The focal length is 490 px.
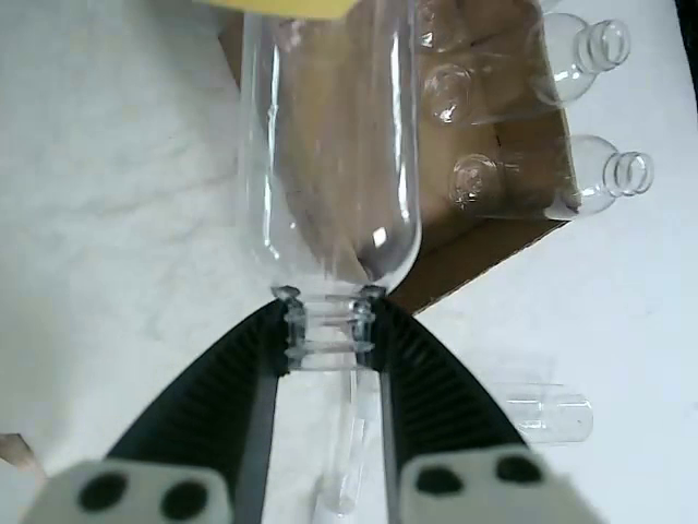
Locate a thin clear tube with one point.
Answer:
[340,471]

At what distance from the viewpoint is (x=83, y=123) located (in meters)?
0.219

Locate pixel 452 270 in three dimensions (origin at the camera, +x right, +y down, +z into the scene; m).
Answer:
(0.054, 0.004, 0.283)

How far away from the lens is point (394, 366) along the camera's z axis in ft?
0.366

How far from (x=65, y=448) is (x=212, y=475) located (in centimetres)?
19.2

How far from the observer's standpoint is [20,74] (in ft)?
0.680

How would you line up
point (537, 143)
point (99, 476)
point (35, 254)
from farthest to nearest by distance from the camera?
point (537, 143)
point (35, 254)
point (99, 476)

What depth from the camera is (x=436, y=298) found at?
26.1cm

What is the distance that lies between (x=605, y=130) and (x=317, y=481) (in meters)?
0.308

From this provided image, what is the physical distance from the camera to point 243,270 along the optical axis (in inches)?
10.05

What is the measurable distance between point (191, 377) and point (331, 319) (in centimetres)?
4.0

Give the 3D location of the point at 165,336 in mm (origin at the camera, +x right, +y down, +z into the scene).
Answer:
(-94, 36, 239)

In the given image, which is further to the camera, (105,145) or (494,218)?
(494,218)

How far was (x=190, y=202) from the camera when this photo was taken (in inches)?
9.46

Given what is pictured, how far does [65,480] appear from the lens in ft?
0.238

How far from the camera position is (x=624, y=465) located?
1.295 feet

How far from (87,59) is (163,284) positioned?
0.105m

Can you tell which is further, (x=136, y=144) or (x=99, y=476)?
(x=136, y=144)
